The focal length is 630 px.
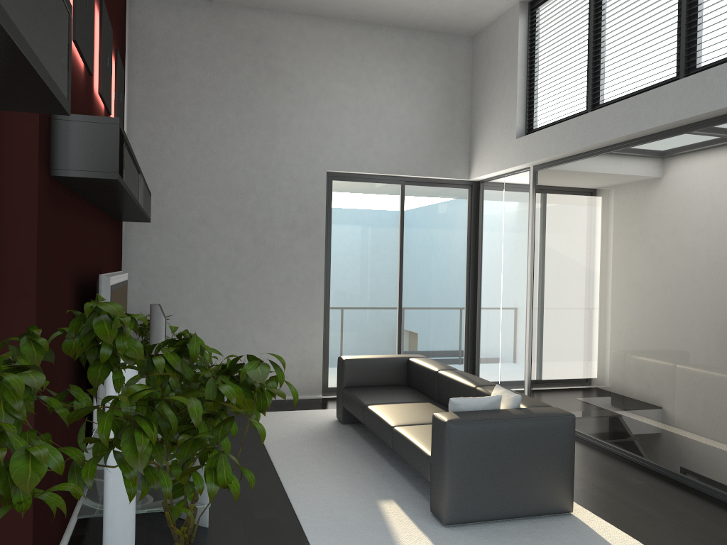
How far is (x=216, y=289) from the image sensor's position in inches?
280

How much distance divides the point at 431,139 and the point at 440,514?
16.7 feet

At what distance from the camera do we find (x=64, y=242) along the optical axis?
3.42m

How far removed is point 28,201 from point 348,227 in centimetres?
508

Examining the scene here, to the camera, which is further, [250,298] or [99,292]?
[250,298]

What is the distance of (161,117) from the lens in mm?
6920

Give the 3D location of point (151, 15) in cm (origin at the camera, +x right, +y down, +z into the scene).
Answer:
(-231, -281, 687)

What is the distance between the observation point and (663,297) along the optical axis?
4948 mm

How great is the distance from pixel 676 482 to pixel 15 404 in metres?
4.96

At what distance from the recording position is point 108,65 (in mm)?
4783

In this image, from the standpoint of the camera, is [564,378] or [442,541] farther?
[564,378]

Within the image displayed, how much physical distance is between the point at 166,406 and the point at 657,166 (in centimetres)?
492

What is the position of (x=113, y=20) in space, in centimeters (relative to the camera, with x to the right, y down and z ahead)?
(-221, -222, 556)

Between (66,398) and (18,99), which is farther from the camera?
(66,398)

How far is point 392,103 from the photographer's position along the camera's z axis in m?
7.67

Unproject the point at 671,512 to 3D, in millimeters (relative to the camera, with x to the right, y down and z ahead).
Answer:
(2027, 1583, 4146)

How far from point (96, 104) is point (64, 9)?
3202mm

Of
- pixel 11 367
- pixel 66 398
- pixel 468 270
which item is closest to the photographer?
pixel 11 367

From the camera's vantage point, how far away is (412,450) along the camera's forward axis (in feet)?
14.1

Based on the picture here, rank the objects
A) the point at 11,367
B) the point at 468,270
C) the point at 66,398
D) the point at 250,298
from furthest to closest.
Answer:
the point at 468,270 > the point at 250,298 > the point at 66,398 > the point at 11,367

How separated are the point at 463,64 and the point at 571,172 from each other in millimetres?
2536

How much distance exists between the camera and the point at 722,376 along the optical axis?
4.40 metres

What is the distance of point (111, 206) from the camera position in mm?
4613
